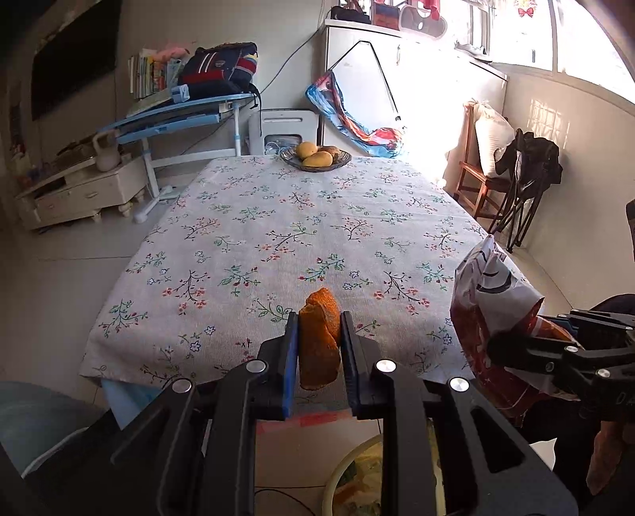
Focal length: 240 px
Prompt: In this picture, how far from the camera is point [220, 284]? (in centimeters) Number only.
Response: 21.4

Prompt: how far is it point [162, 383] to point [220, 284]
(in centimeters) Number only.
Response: 10.9

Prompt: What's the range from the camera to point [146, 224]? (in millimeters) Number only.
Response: 1082

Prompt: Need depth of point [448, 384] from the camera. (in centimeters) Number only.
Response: 6.4

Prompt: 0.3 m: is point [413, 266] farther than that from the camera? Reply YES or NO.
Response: NO

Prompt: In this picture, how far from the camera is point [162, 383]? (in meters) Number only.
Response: 0.159

